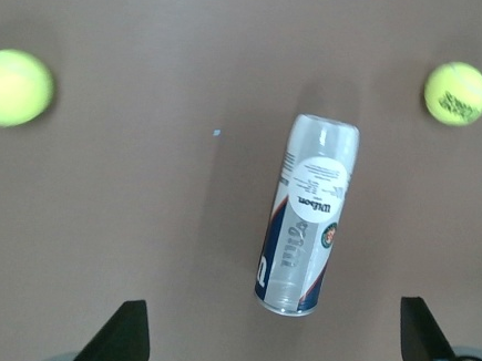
Width of the can at <320, 152> please. Answer in inches. 2.9 inches
The can at <320, 152> is how far from the ball at <6, 86>, in inches? 11.5 inches
real length of the can at <320, 152>, in inches? 8.5 inches
What's the depth to the can at <320, 152>, in inches? 17.4 inches
Tell me how far into the scene the ball at <6, 86> sits, measured from the camera. Answer in inches. 14.6 inches
